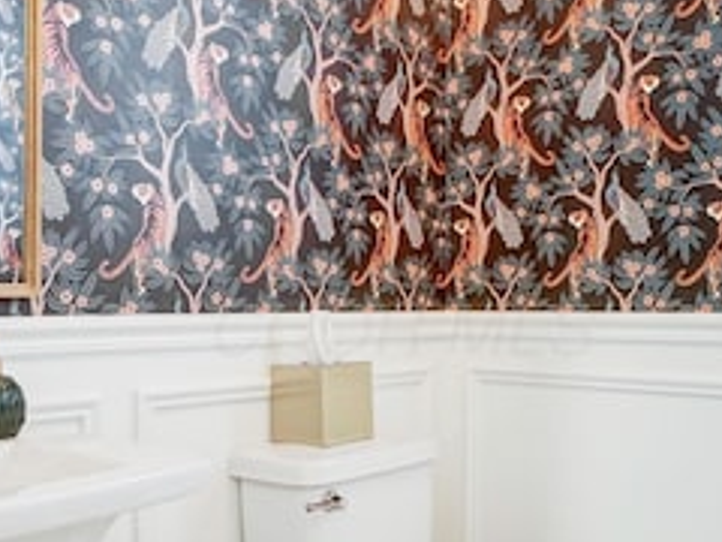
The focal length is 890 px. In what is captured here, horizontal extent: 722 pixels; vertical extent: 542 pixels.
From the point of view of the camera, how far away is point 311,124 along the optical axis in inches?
75.1

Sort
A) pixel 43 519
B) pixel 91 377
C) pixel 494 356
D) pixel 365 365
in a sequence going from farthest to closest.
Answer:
pixel 494 356
pixel 365 365
pixel 91 377
pixel 43 519

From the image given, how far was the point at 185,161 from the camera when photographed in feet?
5.45

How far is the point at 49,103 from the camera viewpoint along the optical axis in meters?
1.48

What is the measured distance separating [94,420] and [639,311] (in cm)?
111

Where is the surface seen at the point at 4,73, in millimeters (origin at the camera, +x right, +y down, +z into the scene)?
(-548, -301, 1426)

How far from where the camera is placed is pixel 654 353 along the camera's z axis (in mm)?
1821

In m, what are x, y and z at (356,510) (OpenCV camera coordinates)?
(-0.01, 0.45, 1.65)

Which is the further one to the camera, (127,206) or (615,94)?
(615,94)

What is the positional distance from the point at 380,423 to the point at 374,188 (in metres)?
0.53

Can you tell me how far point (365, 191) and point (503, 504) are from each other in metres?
0.81

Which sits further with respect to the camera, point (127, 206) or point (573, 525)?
point (573, 525)

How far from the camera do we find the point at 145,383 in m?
1.57

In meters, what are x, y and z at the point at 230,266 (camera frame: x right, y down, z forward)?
(-0.25, -0.01, 1.73)

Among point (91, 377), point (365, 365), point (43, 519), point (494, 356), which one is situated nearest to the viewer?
point (43, 519)

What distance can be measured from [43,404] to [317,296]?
0.65 meters

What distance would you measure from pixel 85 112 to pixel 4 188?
194mm

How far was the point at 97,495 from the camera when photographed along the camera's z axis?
0.98 metres

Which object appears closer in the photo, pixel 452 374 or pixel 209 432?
pixel 209 432

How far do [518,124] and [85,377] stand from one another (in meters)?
1.13

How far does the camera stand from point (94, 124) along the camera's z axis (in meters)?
1.53

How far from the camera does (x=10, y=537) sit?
0.94m

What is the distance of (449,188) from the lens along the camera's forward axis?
2.20 m
